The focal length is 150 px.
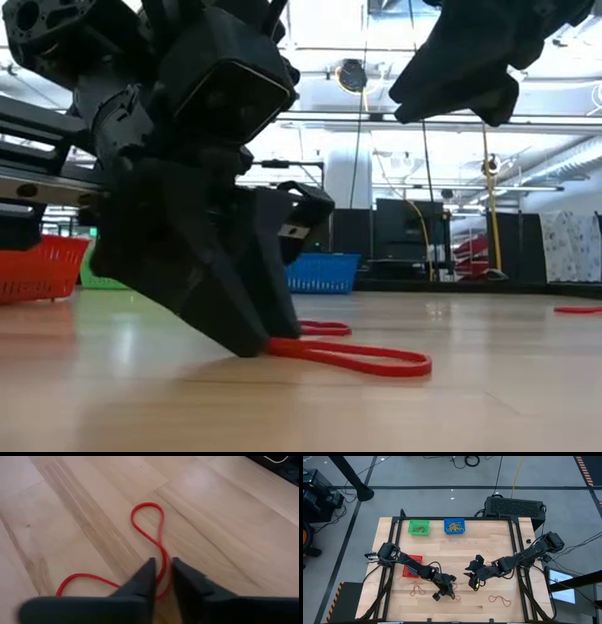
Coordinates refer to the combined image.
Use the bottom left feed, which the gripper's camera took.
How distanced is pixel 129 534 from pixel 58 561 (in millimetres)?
48

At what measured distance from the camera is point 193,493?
123mm

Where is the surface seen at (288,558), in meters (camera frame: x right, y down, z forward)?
(0.095, 0.012, 0.103)

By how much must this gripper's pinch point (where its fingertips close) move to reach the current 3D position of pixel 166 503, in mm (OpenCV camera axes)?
(2, -48, 6)

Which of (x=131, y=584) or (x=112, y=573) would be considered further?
(x=112, y=573)

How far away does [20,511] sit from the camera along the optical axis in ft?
0.363

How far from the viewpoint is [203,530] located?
0.358 ft

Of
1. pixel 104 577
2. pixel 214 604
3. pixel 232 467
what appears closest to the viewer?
pixel 214 604

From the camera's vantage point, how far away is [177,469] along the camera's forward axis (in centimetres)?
13.3

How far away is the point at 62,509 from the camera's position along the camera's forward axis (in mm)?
111

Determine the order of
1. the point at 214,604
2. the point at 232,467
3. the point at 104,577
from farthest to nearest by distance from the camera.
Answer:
the point at 232,467 → the point at 104,577 → the point at 214,604

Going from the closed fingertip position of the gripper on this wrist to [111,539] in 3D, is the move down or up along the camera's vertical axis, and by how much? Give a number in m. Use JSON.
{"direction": "up", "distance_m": 0.020}

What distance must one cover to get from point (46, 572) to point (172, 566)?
7.8 cm

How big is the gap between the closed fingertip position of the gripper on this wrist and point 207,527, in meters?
0.043

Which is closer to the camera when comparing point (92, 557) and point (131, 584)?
point (131, 584)

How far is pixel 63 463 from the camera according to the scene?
133 millimetres

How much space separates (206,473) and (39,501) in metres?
0.138

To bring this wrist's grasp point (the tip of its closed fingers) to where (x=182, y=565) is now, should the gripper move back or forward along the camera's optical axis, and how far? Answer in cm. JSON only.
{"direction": "back", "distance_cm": 1.7}

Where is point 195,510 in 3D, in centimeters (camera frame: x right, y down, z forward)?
(3.5, -2.4, 11.6)

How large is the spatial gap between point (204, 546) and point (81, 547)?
82mm

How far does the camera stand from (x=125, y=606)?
0.035 meters

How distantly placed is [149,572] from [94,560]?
0.125ft

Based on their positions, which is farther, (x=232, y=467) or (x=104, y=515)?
(x=232, y=467)

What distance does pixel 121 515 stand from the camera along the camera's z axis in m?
0.110

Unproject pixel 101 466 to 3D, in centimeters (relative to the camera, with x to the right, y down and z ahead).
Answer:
(-4.4, -6.6, 13.3)

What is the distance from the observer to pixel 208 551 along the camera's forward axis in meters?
0.103

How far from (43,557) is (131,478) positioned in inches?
3.46
